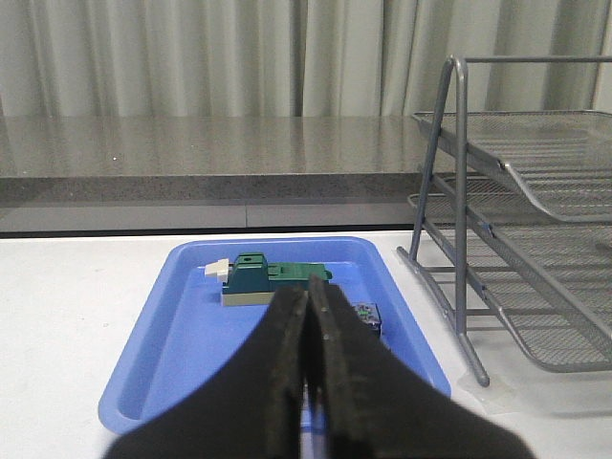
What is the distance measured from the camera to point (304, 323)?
0.341 ft

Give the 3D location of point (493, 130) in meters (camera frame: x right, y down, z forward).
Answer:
(0.257, -0.107, 0.649)

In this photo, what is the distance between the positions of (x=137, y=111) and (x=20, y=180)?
2.140 ft

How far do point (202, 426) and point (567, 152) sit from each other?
60.9 cm

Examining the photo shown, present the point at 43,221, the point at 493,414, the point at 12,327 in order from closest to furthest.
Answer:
1. the point at 493,414
2. the point at 12,327
3. the point at 43,221

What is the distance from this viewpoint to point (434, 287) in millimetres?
522

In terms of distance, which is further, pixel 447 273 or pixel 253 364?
pixel 447 273

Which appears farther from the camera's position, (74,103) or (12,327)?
(74,103)

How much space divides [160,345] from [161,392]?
0.060m

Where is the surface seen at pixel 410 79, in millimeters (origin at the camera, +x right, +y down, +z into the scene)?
(291, -360, 1318)

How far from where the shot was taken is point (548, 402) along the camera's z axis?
0.389 metres

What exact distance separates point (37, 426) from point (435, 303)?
0.399m

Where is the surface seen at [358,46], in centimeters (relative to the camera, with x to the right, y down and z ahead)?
(13.8, -43.7, 127.0)

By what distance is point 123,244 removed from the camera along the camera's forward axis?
68.9cm

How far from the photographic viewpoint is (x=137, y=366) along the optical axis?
0.395m

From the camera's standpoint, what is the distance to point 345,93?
51.55 inches

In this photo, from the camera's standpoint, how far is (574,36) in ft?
4.307

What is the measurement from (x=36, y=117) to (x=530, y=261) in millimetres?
1298

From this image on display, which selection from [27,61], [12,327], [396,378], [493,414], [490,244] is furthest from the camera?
[27,61]

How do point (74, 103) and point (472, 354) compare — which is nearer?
point (472, 354)

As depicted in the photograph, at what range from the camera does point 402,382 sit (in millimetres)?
73

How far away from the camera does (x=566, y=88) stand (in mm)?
1362

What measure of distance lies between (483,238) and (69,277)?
49.1 cm
